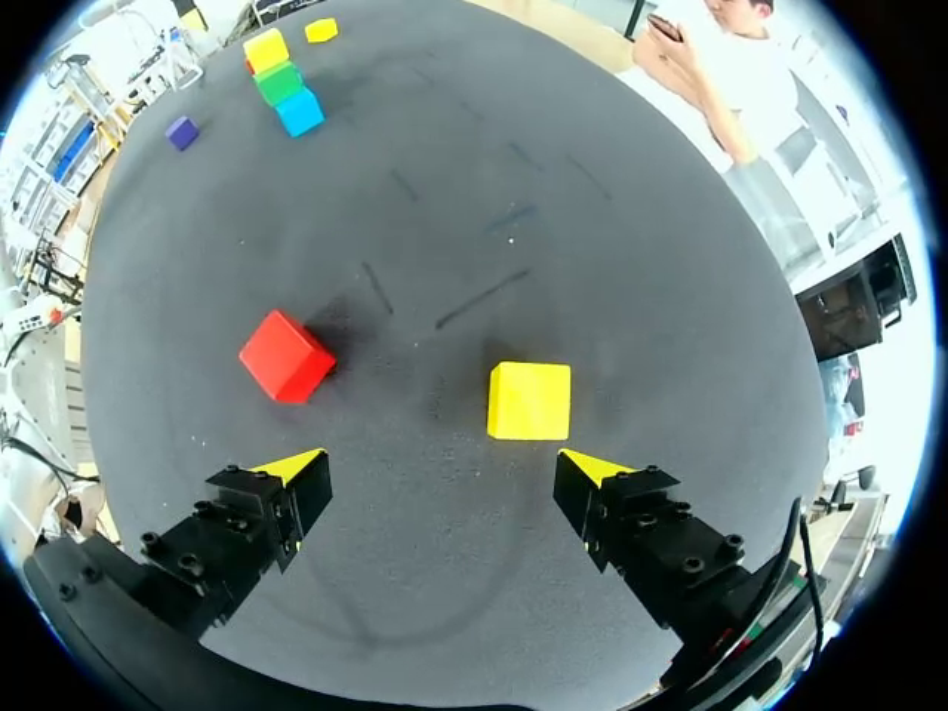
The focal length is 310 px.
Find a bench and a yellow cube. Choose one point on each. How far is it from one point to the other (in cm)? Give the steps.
Bench: pixel (446, 194), depth ≈ 17.4 cm
Yellow cube: pixel (529, 402), depth ≈ 11.8 cm
Offset across the image ≈ 11.7 cm
Depth offset = 17.4 - 11.8 = 5.6 cm
Straight-line distance = √(offset across the image² + depth offset²) = √(11.7² + 5.6²) = 13.0 cm
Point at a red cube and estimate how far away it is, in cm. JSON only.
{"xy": [285, 357], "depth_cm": 12.1}
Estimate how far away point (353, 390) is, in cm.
14.9
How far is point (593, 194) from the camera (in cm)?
17.7
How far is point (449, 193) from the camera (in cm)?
17.4
